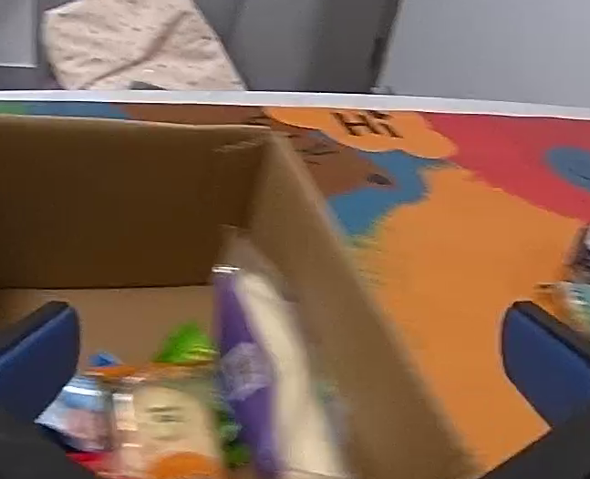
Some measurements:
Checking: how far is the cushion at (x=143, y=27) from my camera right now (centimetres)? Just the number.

100

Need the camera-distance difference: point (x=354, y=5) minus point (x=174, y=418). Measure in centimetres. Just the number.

187

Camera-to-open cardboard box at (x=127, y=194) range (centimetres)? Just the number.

32

